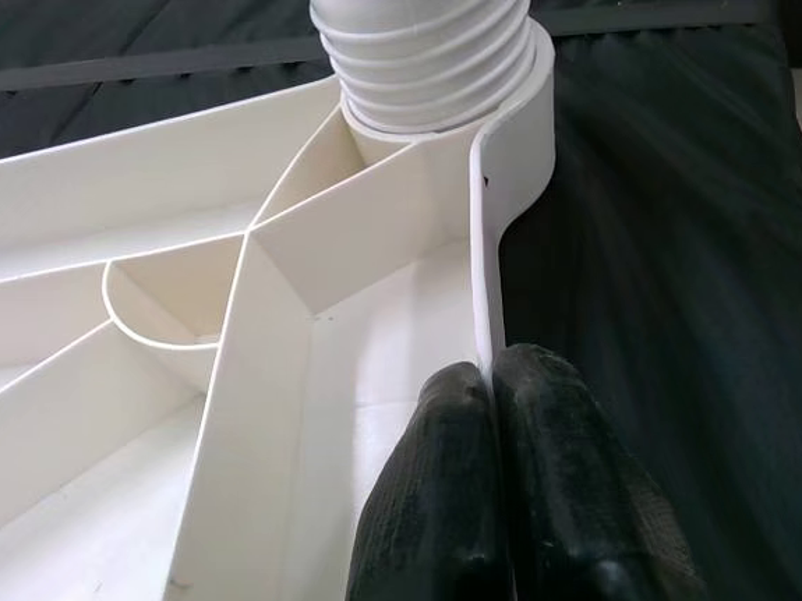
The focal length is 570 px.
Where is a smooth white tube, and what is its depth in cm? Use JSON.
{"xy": [421, 66], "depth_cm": 13.3}
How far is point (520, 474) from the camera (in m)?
0.06
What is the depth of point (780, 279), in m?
0.13
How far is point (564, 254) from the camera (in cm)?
14.7
